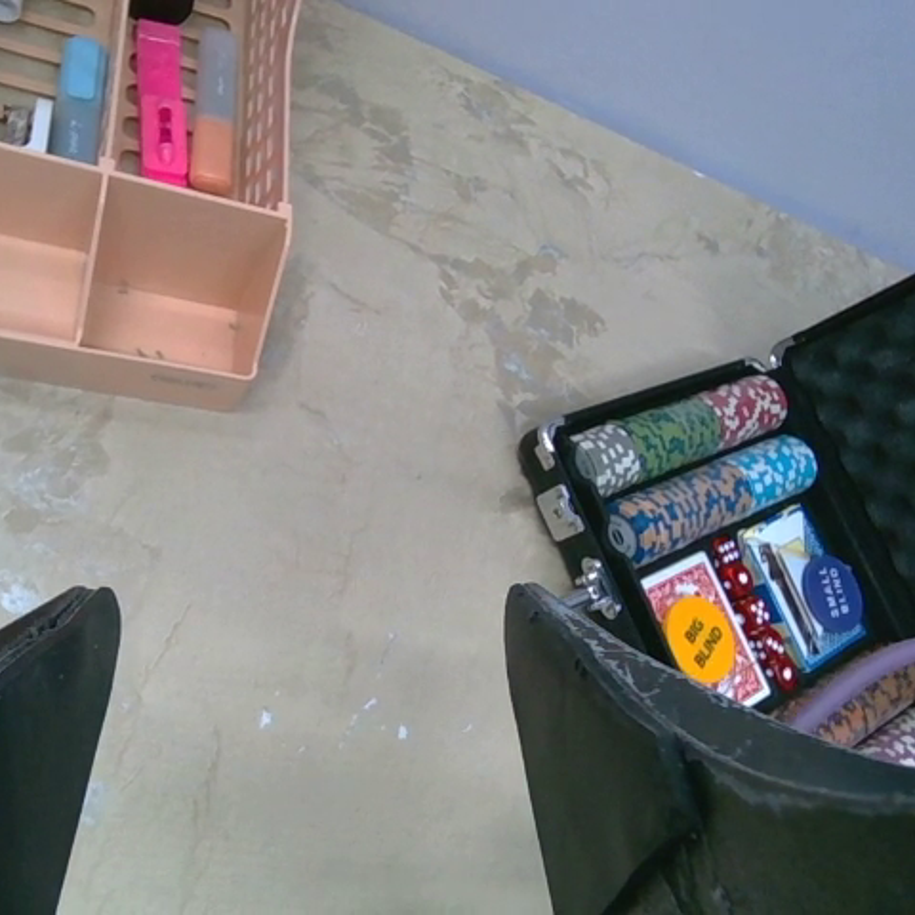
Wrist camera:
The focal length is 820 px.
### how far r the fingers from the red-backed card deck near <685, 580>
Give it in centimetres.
38.7

